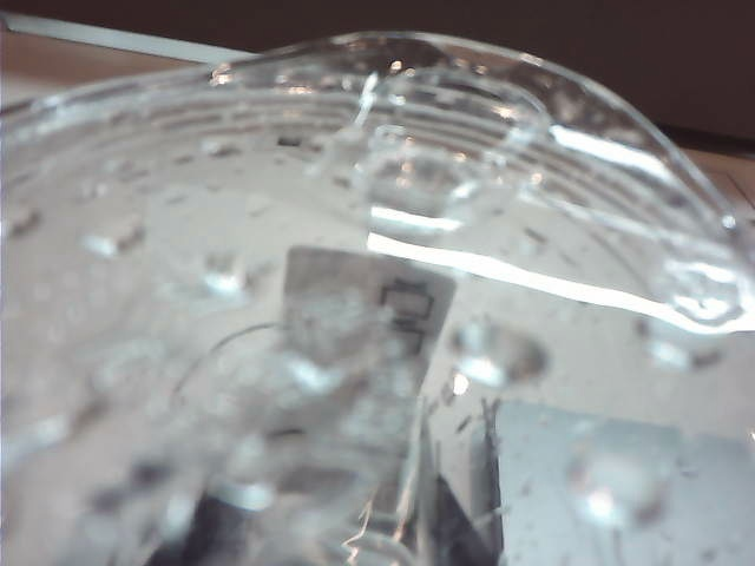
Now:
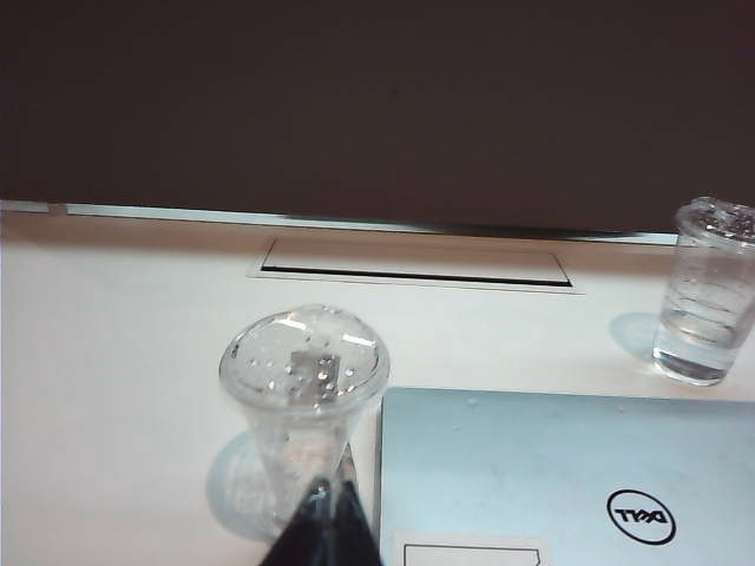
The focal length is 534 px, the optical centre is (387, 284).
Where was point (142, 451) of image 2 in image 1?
out of view
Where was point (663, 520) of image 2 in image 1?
out of view
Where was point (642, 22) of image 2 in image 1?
out of view
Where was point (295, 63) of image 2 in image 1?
out of view
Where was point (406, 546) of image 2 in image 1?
out of view
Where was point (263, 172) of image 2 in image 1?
out of view
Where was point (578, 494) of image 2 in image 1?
out of view
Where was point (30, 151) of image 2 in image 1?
out of view
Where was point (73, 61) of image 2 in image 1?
out of view
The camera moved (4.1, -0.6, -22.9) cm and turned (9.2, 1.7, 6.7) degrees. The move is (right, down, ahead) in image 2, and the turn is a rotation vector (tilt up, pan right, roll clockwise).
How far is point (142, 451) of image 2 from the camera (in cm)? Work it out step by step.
Match in image 1: out of view, so can't triangulate
Estimated depth ~ 38.9 cm
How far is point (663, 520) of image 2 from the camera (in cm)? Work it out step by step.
Match in image 1: out of view, so can't triangulate
Estimated depth ~ 33.4 cm
